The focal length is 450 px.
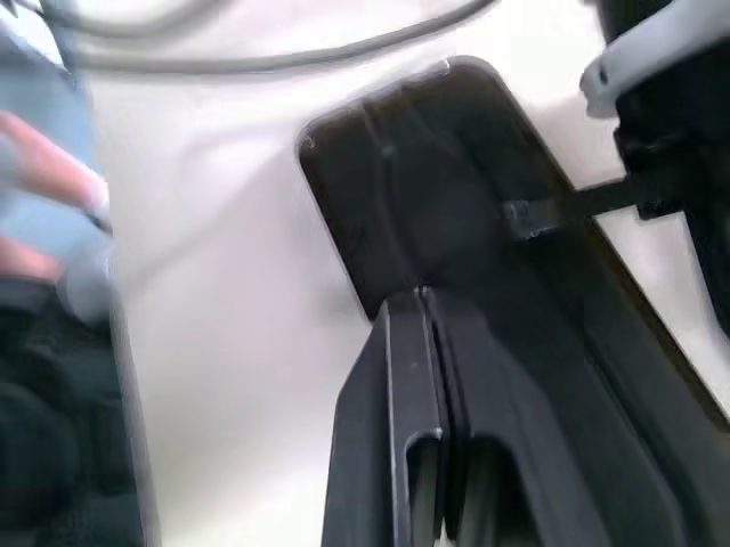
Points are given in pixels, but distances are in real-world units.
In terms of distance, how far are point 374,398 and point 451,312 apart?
0.076 feet

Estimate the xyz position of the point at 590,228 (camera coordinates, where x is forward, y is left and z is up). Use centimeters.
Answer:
(11.9, -6.1, 1.2)

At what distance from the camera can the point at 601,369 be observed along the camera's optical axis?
0.104m

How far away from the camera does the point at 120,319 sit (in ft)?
0.666

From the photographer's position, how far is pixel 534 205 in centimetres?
11.3

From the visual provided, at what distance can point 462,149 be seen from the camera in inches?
5.19

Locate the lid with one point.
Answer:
(455,215)

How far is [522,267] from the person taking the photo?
116 millimetres

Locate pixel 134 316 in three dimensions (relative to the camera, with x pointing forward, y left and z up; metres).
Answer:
(0.202, 0.102, -0.020)

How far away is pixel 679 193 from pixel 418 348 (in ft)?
0.288

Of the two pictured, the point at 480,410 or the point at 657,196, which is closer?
the point at 480,410

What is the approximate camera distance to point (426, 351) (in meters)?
0.070

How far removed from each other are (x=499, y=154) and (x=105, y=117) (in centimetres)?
20.8

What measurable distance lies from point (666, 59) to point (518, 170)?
0.133 ft

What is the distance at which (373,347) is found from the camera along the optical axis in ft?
0.244

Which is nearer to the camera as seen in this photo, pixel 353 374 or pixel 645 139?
pixel 353 374

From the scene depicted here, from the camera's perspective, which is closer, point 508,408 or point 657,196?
point 508,408

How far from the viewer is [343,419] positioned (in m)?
0.063
